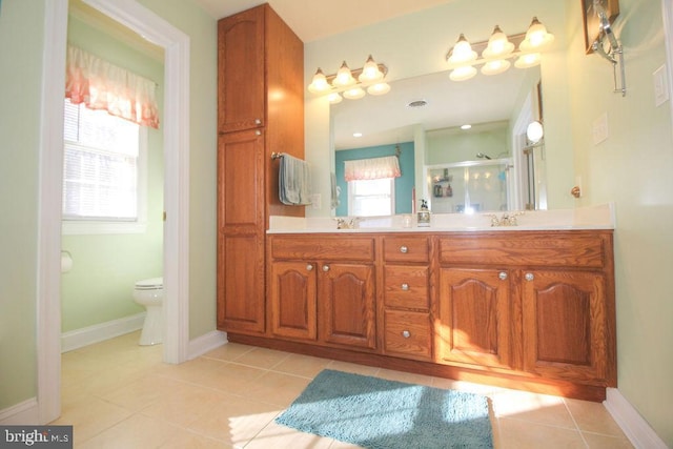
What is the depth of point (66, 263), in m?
1.997
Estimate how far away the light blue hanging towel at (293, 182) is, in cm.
223.0
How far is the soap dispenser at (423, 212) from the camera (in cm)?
204.1
